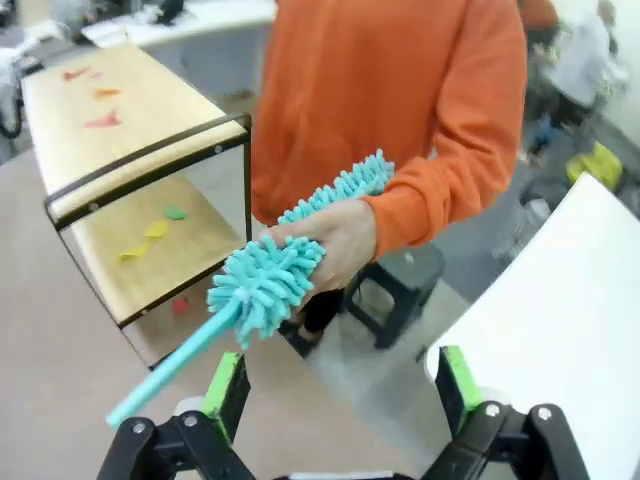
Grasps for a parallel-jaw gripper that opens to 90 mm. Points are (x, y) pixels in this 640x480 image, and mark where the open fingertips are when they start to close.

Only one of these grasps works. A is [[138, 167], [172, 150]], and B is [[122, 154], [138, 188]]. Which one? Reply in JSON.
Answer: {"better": "B", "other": "too_narrow"}

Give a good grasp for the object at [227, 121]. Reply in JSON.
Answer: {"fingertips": [[129, 150], [161, 178]]}

